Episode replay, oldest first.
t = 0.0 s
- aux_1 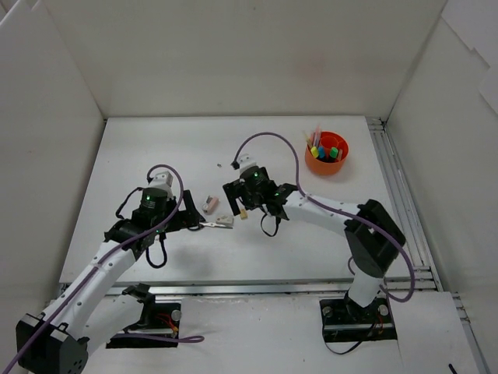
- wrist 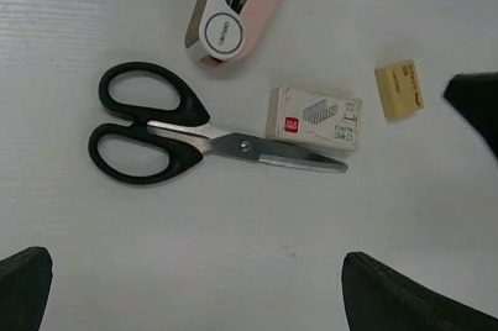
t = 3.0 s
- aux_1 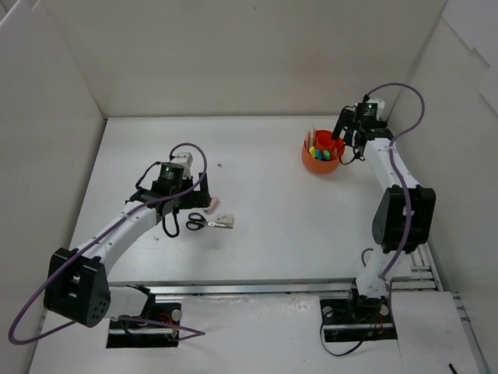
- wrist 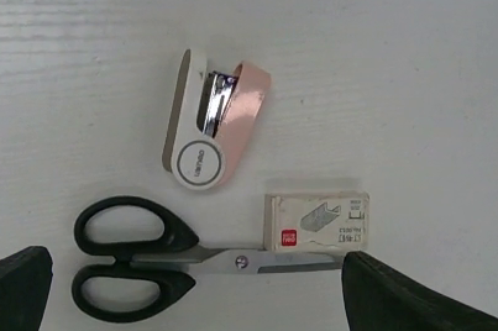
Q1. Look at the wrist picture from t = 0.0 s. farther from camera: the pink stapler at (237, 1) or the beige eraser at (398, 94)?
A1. the beige eraser

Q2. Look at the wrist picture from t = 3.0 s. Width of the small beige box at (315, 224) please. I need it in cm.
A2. about 3.0 cm

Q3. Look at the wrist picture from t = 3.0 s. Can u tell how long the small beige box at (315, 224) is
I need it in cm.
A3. about 5.6 cm

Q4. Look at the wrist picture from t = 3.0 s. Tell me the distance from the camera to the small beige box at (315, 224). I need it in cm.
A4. about 25.0 cm

